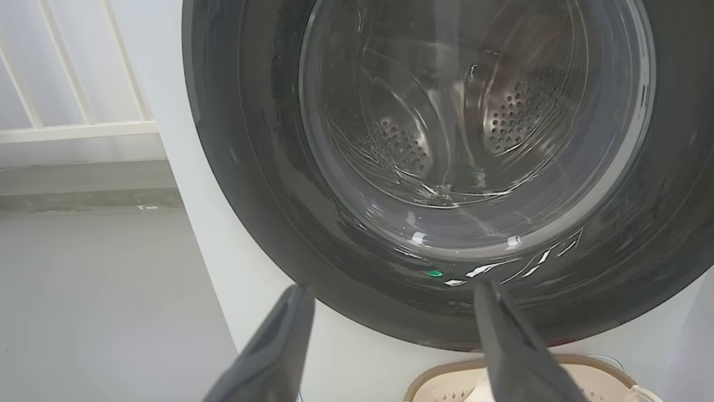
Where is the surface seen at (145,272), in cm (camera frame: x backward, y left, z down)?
(-99.6, 49.6, 16.9)

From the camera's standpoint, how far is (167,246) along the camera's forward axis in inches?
42.85

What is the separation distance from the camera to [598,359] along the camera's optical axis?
0.510 m

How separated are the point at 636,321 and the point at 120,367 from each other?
2.731 ft

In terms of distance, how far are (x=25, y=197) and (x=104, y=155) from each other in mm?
253

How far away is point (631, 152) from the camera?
403 mm

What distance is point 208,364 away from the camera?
72.9cm

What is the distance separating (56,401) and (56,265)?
0.466m

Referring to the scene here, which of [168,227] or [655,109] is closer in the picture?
[655,109]

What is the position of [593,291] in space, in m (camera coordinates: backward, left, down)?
(-0.427, -0.262, 0.099)

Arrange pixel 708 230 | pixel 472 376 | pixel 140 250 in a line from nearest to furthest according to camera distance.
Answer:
pixel 708 230 → pixel 472 376 → pixel 140 250

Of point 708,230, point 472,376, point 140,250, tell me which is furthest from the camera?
point 140,250

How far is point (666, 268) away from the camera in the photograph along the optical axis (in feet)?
1.297

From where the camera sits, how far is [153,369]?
73.0 centimetres

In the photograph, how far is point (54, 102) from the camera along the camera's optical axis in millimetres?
1328

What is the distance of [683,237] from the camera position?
1.263ft

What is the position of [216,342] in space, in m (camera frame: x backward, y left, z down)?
(-0.776, 0.265, 0.268)

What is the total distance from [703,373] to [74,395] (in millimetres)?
1103

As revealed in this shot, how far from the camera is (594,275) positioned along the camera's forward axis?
42.9 centimetres

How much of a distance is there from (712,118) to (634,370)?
0.353 m

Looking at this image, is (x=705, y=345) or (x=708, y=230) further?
(x=705, y=345)

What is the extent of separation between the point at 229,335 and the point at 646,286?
69.2 centimetres

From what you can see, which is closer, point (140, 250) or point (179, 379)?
point (179, 379)
